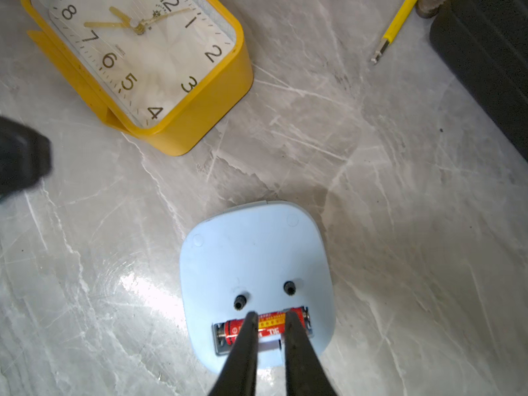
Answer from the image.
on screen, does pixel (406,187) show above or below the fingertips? above
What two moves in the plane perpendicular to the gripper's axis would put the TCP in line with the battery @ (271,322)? right 0.1 centimetres and down 3.0 centimetres
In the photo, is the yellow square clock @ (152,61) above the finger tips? yes
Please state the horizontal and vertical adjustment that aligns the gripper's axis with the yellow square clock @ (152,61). left 8.4 centimetres and up 9.8 centimetres
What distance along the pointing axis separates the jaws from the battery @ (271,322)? approx. 2.3 centimetres
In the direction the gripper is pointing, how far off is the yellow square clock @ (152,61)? approx. 11.8 centimetres
